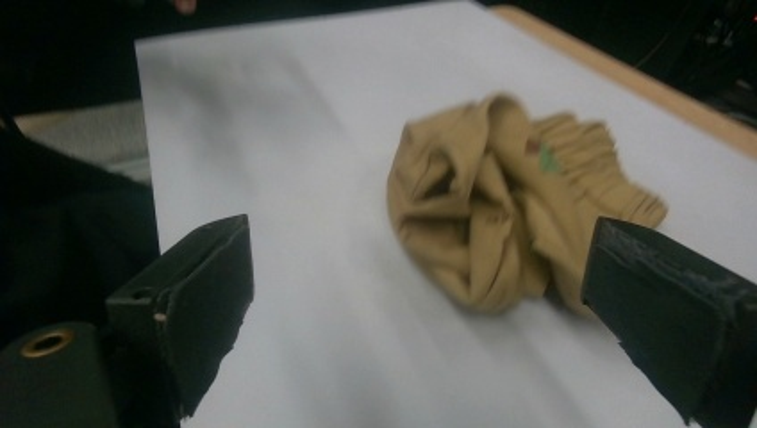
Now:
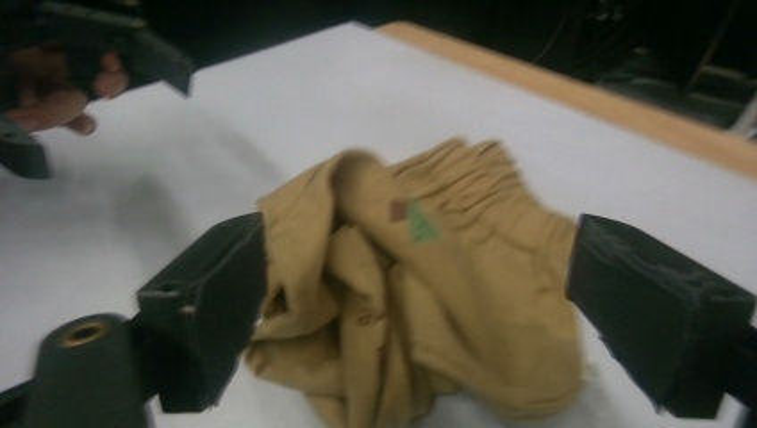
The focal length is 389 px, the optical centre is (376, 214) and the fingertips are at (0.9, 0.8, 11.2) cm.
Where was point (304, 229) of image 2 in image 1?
[466, 142]
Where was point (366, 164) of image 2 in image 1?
[510, 109]
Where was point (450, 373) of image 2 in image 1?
[562, 263]
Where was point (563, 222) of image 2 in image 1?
[649, 197]
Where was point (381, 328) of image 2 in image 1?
[509, 225]
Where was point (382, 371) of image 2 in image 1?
[502, 257]
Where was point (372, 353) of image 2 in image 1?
[499, 241]
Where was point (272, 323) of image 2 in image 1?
[430, 203]
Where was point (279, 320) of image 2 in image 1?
[437, 200]
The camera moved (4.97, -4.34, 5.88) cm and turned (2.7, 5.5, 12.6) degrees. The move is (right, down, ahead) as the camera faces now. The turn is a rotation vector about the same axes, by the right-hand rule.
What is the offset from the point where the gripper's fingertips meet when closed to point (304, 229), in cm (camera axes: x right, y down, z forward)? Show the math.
In image 1: (466, 142)
Lens distortion: small
With the camera's turn undone = (466, 142) rotated by (-2.7, -5.5, -12.6) degrees = (412, 148)
Disparity in x = 412 - 304 = 108 px
Pixels from centre = 412 - 376 = 36 px
Depth = (focal length * move right - pixels from centre * move ahead) / disparity = (389 * 4.97 - 36 * 5.88) / 108 = (1933.33 - 211.68) / 108 = 1721.65 / 108 = 15.9 cm
Right of the camera = (x - centre x) * depth / focal length = (304 - 376) * 15.9 / 389 = -2.9 cm
Down from the camera = (y - centre y) * depth / focal length = (229 - 214) * 15.9 / 389 = 0.6 cm
Offset = (right, down, depth) - fingertips = (-2.9, 0.6, 15.9) - (0.9, 0.8, 11.2) = (-3.8, -0.2, 4.7) cm
Would closing now pinch that exact spot? no
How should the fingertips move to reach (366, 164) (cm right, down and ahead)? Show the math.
In image 1: (510, 109)
Lens distortion: small
With the camera's turn undone = (510, 109) rotated by (-2.7, -5.5, -12.6) degrees = (445, 109)
Disparity in x = 445 - 366 = 79 px
Pixels from centre = 445 - 376 = 69 px
Depth = (focal length * move right - pixels from centre * move ahead) / disparity = (389 * 4.97 - 69 * 5.88) / 79 = (1933.33 - 405.72) / 79 = 1527.61 / 79 = 19.3 cm
Right of the camera = (x - centre x) * depth / focal length = (366 - 376) * 19.3 / 389 = -0.5 cm
Down from the camera = (y - centre y) * depth / focal length = (164 - 214) * 19.3 / 389 = -2.5 cm
Offset = (right, down, depth) - fingertips = (-0.5, -2.5, 19.3) - (0.9, 0.8, 11.2) = (-1.4, -3.3, 8.1) cm
Would closing now pinch that exact spot? no
